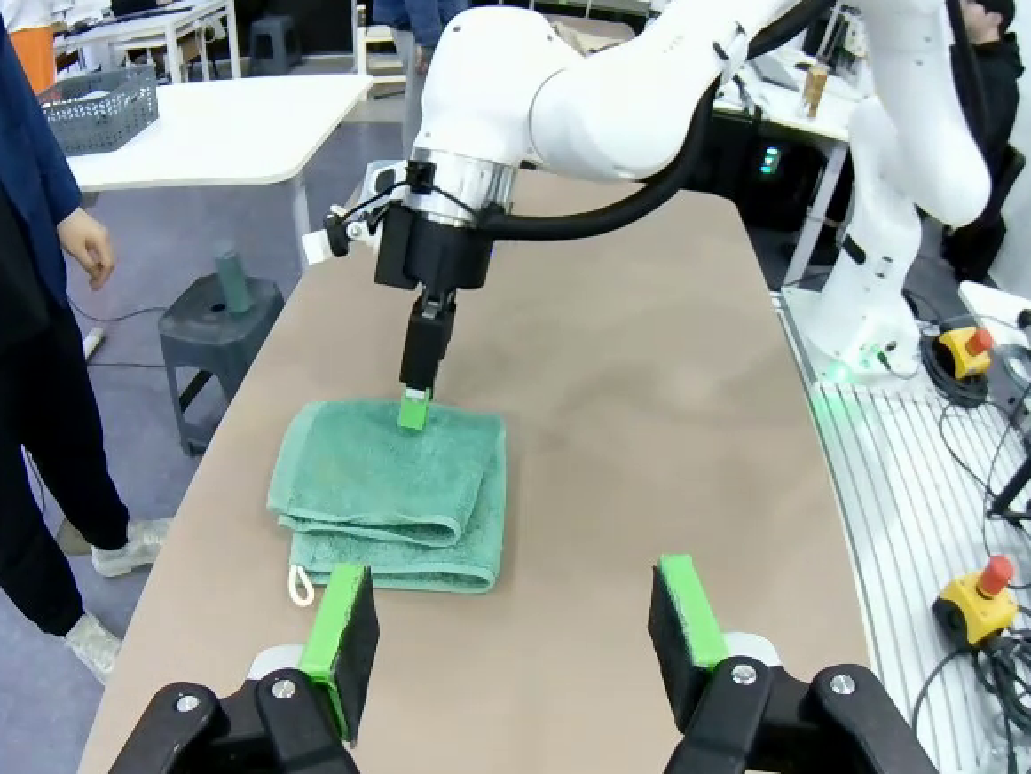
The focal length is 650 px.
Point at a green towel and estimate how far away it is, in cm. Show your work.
Position in the image: (400, 494)
Opposite edges: (271, 484), (506, 504)
Span in pixels = √((506 − 271)² + (504 − 484)²) = 236 px
True span ≈ 19.5 cm
Depth = focal length × true span ÷ span in pixels = 650 × 19.5 ÷ 236 = 53.7 cm
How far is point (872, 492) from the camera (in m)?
0.759
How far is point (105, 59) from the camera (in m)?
2.883
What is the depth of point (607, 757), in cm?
39.8
